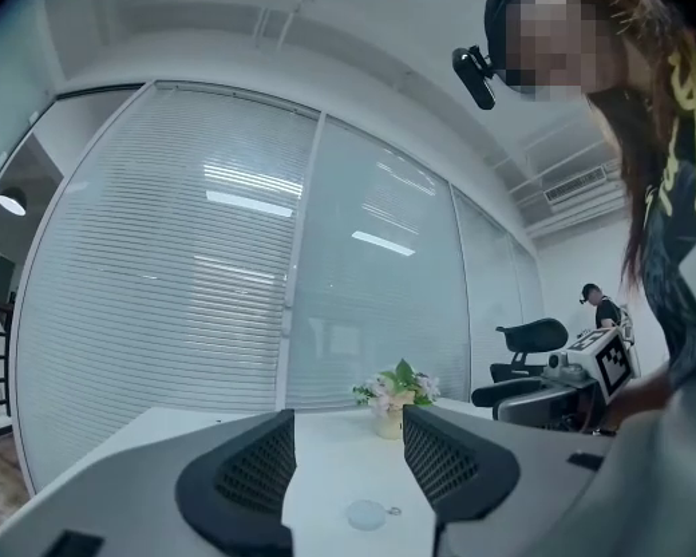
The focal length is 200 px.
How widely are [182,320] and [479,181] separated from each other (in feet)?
8.518

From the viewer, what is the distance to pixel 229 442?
60 mm

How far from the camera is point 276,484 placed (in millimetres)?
70

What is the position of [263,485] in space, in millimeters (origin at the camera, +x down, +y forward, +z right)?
(95, 61, -40)

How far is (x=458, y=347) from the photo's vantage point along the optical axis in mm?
1020

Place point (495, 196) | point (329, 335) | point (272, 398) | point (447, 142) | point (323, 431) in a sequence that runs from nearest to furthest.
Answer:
point (323, 431)
point (272, 398)
point (329, 335)
point (447, 142)
point (495, 196)

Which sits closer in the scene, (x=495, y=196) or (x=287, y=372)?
(x=287, y=372)

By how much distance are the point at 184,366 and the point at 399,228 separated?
1.093m

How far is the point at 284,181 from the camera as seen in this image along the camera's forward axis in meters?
0.830

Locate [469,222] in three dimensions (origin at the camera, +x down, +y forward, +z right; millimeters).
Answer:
(-458, 1461, 951)

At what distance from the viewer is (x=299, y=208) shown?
0.817 m

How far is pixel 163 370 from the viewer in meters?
0.434

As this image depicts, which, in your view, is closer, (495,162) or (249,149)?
(249,149)

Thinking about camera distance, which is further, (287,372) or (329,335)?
(329,335)

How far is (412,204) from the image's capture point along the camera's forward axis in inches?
46.11

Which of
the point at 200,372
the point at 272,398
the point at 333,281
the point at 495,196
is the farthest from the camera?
the point at 495,196

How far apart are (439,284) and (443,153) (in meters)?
1.318

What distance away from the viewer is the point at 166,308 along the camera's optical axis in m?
0.495

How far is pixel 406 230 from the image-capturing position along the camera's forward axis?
1069mm

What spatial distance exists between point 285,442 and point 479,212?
2120mm

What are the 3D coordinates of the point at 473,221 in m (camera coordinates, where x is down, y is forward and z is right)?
(-0.490, 1.512, 1.024)

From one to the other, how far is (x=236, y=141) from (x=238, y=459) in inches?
43.76

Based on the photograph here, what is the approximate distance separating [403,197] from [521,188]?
2581 millimetres
